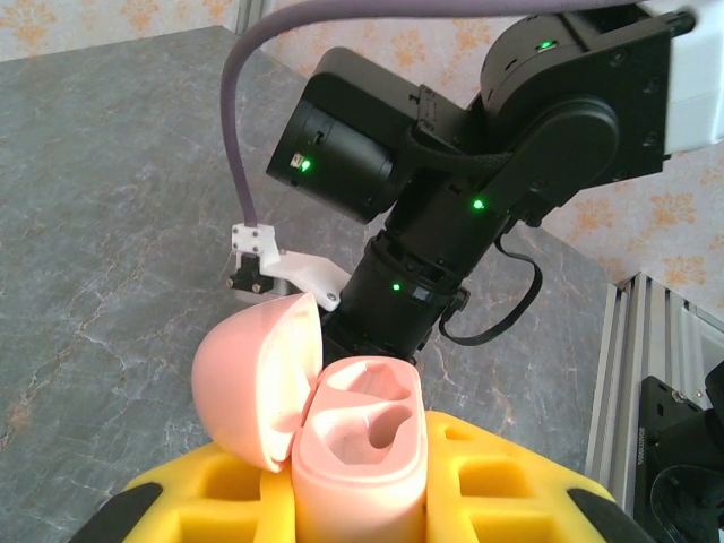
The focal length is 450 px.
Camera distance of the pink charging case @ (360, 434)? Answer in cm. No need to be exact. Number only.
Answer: 8
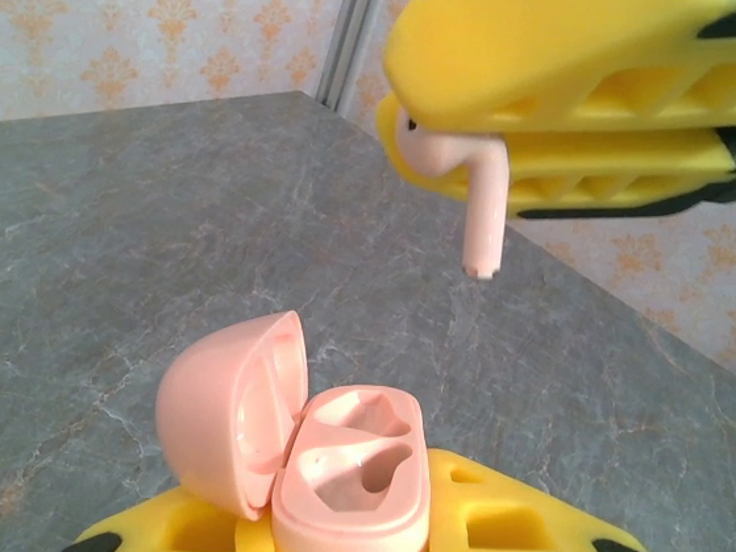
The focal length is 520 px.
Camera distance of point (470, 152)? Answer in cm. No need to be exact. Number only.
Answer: 8
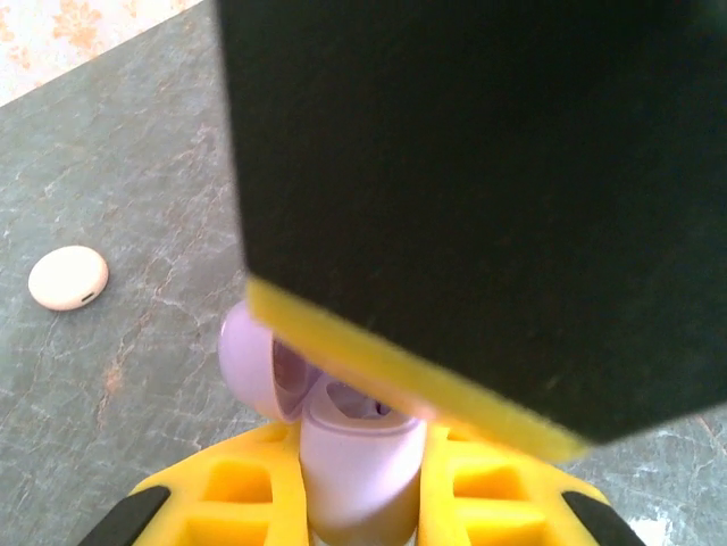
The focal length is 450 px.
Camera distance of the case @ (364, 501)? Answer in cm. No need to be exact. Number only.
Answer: 7
